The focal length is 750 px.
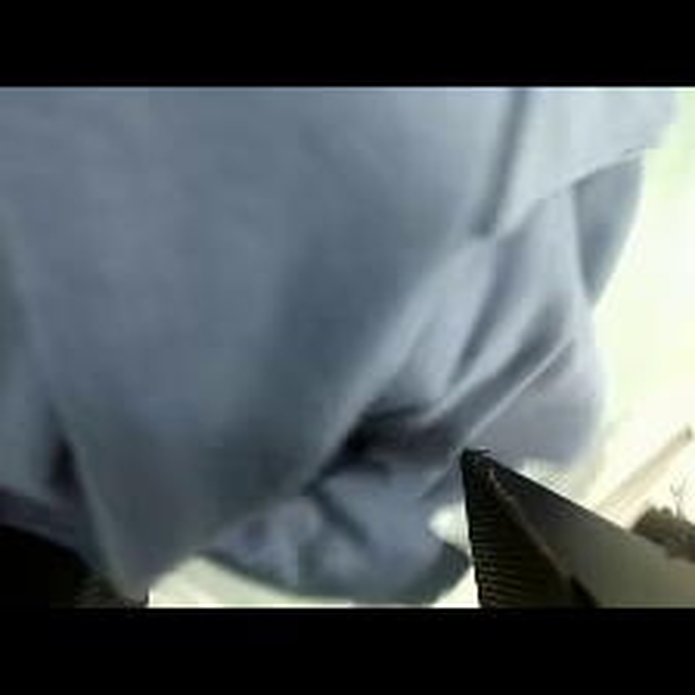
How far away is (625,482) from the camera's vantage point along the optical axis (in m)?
0.537

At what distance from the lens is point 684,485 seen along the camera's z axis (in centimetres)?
66.8

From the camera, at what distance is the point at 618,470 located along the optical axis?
51.5 cm

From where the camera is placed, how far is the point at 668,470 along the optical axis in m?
0.623
